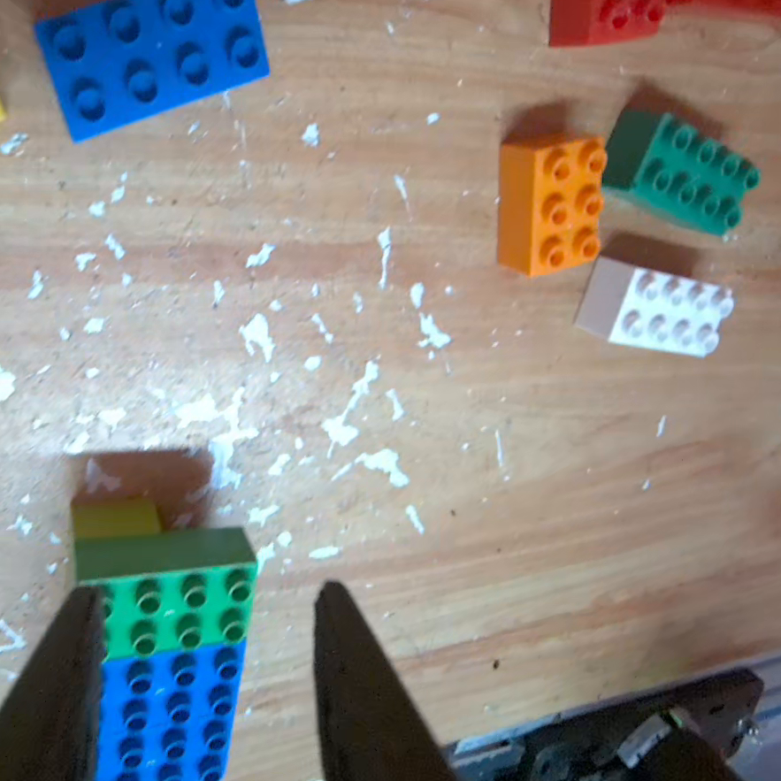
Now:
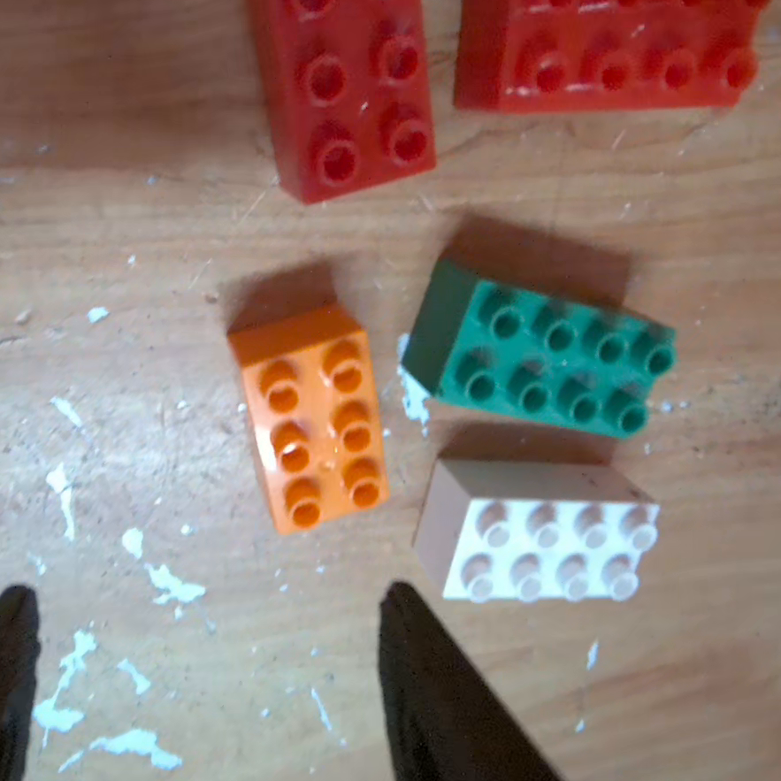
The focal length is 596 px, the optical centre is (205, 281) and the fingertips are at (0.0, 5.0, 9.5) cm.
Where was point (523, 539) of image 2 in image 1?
[661, 300]
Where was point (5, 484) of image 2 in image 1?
[353, 237]
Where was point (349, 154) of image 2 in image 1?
[626, 14]
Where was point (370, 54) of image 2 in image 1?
out of view
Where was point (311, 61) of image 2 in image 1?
out of view
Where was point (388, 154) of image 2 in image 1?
[644, 17]
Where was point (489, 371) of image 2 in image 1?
[665, 173]
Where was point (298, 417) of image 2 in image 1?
[562, 189]
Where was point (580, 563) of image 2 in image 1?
[686, 326]
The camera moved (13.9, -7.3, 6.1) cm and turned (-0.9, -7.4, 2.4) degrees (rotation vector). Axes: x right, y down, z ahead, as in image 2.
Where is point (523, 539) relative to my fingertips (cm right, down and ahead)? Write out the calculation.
Match in image 1: (661, 300)
Lens distortion: small
Without the rotation = (661, 300) rotated by (0.9, 7.4, -2.4) degrees = (797, 269)
Parallax in x = 797 - 523 = 274 px
Pixels from centre = 797 - 205 = 592 px
Depth = (focal length × move right - pixels from centre × move ahead) / parallax = (596 × 13.9 - 592 × 6.1) / 274 = (8284.4 - 3611.2) / 274 = 4673.2 / 274 = 17.1 cm
Right of the camera ≈ 9.2 cm
Down from the camera ≈ 6.9 cm
Offset = (right, down, depth) - fingertips = (9.2, 6.9, 17.1) - (0.0, 5.0, 9.5) = (9.2, 1.9, 7.6) cm
Is that point where the fingertips would close? no
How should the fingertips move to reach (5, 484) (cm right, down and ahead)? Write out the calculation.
Match in image 1: (353, 237)
Lens distortion: small
Without the rotation = (353, 237) rotated by (0.9, 7.4, -2.4) degrees = (436, 217)
Parallax in x = 436 - 5 = 431 px
Pixels from centre = 436 - 205 = 231 px
Depth = (focal length × move right - pixels from centre × move ahead) / parallax = (596 × 13.9 - 231 × 6.1) / 431 = (8284.4 - 1409.1) / 431 = 6875.3 / 431 = 16.0 cm
Right of the camera ≈ -5.4 cm
Down from the camera ≈ 5.1 cm
Offset = (right, down, depth) - fingertips = (-5.4, 5.1, 16.0) - (0.0, 5.0, 9.5) = (-5.4, 0.1, 6.5) cm
Is that point where the fingertips would close? no
